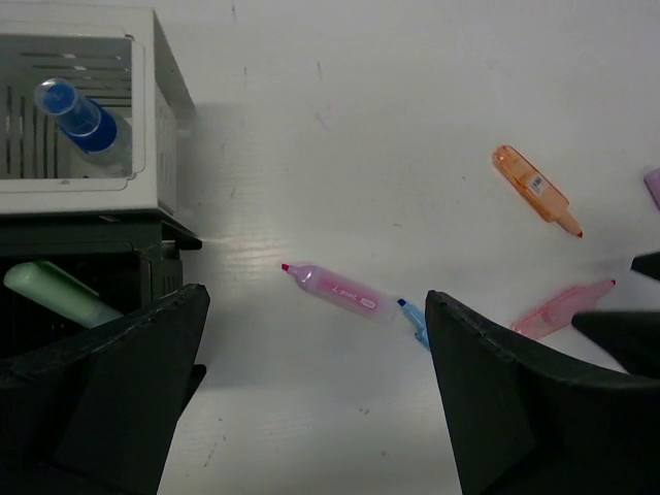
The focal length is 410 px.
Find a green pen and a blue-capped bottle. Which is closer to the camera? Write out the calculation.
Green pen: at (57, 294), depth: about 21.2 cm
Blue-capped bottle: at (77, 112), depth: about 18.2 cm
Compare the depths: 18.2 < 21.2
Closer to the camera: blue-capped bottle
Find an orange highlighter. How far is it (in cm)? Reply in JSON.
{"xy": [536, 192], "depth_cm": 36.4}
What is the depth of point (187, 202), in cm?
33.0
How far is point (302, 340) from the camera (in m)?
0.34
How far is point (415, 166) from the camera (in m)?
0.36
